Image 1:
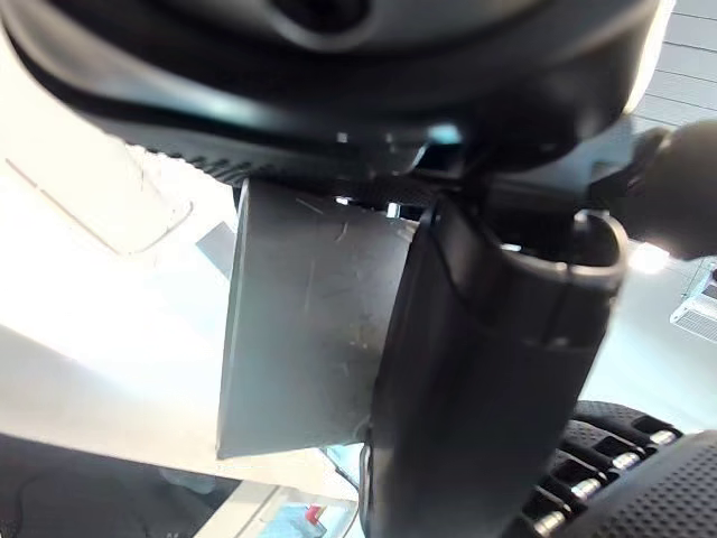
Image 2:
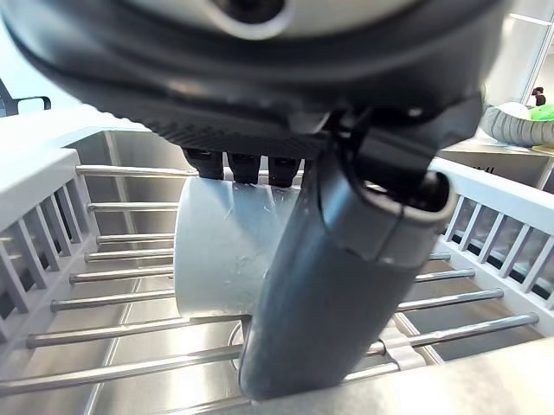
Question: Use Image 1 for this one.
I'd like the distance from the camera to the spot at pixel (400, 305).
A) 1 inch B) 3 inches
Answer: B

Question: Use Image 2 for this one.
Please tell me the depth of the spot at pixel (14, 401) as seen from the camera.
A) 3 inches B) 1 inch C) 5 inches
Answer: C

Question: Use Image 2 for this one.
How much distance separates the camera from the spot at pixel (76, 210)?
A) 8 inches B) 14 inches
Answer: A

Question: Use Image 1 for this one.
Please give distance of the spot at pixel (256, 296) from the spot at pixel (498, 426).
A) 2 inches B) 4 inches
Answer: A

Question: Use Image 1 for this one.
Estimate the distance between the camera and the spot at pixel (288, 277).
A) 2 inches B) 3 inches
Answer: B

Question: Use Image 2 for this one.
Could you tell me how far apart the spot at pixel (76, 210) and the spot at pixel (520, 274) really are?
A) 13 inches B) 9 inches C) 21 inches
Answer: A

